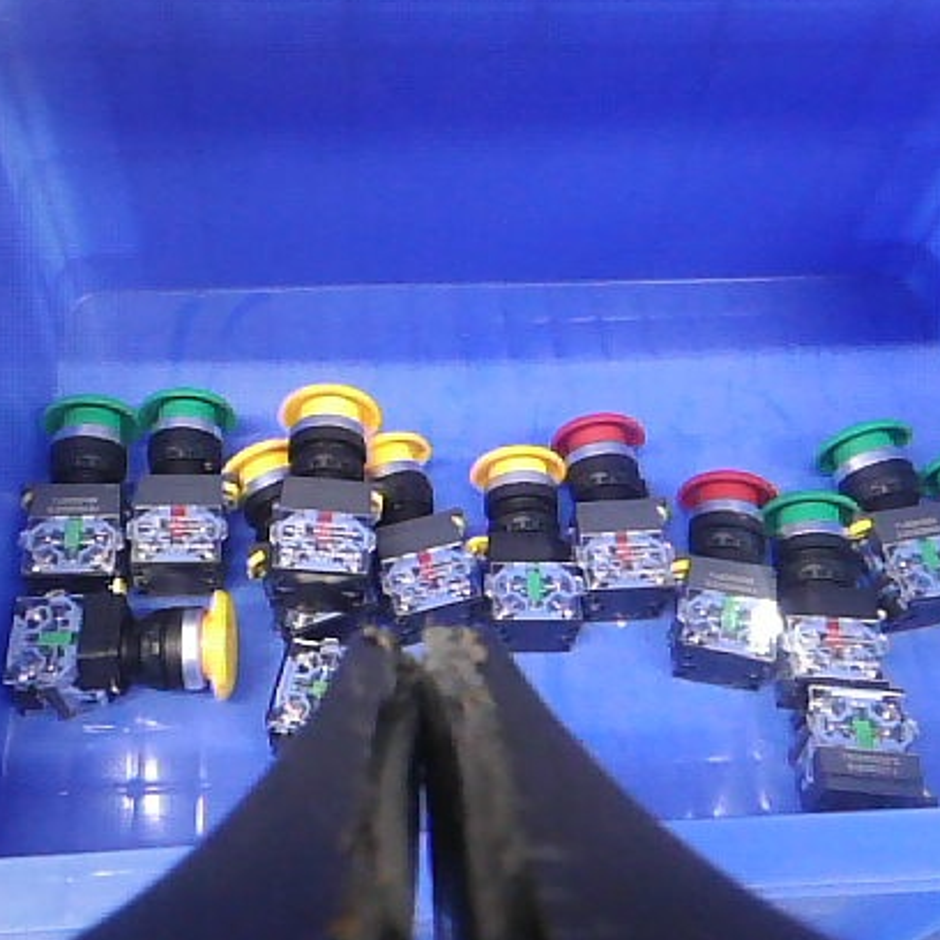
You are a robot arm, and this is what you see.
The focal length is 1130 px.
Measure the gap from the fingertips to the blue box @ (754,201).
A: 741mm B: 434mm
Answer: B
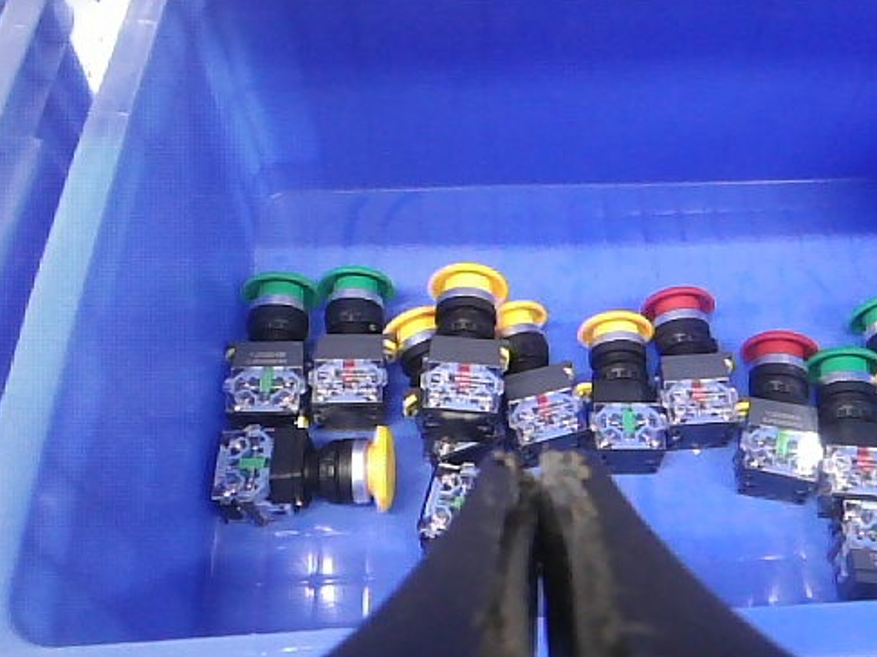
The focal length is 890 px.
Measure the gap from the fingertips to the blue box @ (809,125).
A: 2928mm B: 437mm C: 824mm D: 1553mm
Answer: B
